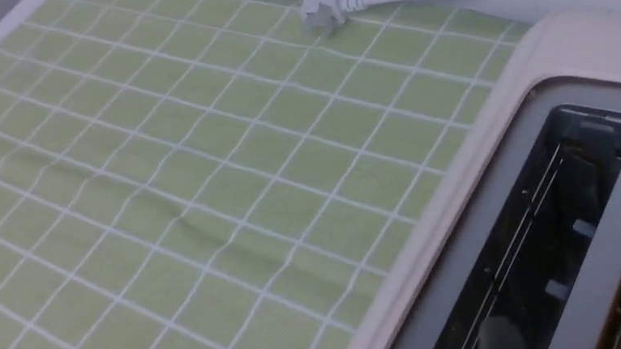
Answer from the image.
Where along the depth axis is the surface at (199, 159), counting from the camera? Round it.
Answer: I'd say 56cm.
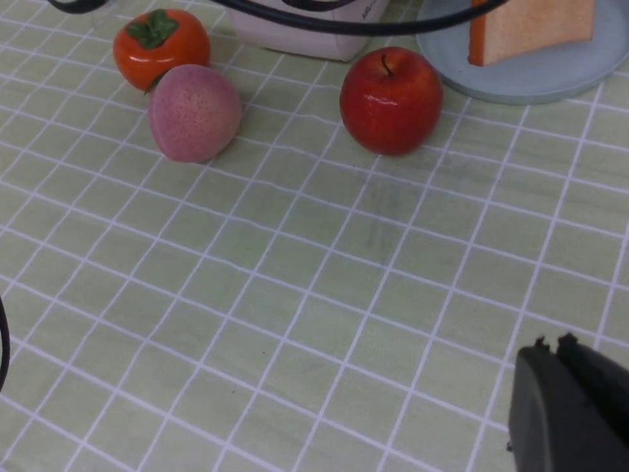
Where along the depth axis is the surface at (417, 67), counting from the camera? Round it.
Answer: I'd say 45cm.
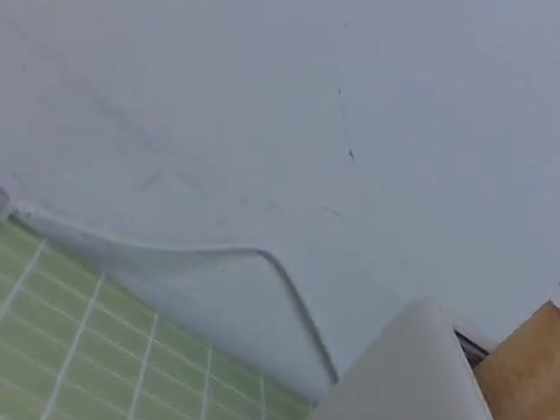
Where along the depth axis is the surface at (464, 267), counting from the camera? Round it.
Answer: I'd say 84cm.
